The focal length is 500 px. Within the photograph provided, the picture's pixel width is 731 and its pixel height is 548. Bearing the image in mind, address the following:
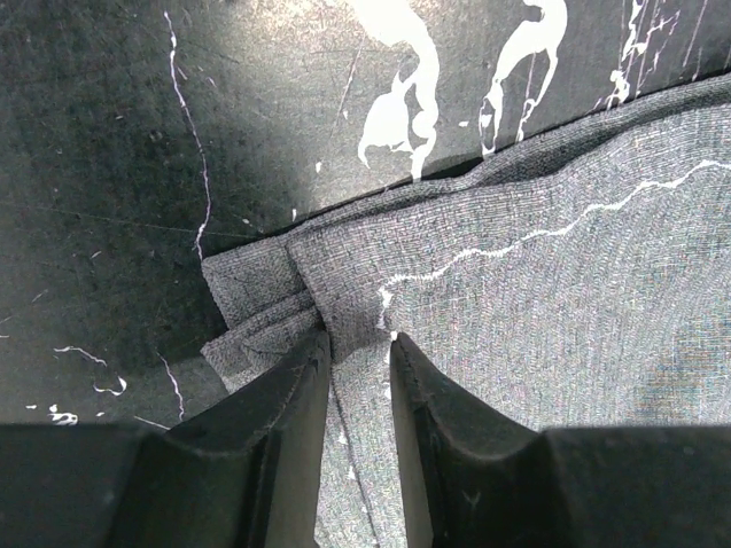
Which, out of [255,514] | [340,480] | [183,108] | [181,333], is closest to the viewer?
[255,514]

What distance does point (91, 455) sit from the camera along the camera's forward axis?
3.2 cm

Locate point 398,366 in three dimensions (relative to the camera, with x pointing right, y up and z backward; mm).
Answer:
(8, -23, -123)

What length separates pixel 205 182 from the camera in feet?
0.41

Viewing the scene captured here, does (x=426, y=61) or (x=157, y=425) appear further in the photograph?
(x=157, y=425)

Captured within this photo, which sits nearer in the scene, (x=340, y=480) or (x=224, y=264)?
(x=224, y=264)

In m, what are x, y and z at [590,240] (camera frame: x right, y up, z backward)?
(0.075, 0.011, -0.165)

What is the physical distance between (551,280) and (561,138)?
47 millimetres

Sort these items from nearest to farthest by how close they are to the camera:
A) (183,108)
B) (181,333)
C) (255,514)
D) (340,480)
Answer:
1. (255,514)
2. (183,108)
3. (181,333)
4. (340,480)

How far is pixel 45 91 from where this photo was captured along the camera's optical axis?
106 millimetres

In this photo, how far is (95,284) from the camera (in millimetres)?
128

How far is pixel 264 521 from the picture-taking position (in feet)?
0.20

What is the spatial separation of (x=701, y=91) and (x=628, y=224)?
0.05 meters

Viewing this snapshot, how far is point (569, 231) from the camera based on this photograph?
15.9 centimetres

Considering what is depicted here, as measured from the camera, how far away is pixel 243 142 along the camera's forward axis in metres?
0.12

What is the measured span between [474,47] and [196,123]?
7.5 centimetres

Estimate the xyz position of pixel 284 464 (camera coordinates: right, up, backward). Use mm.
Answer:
(-12, -29, -75)

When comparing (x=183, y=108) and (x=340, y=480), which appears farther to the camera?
(x=340, y=480)

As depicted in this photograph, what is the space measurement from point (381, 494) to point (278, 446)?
0.452ft

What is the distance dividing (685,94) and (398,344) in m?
0.12

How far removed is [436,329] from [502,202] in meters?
0.05

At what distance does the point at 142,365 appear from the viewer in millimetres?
143

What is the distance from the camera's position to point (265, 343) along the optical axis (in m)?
0.15
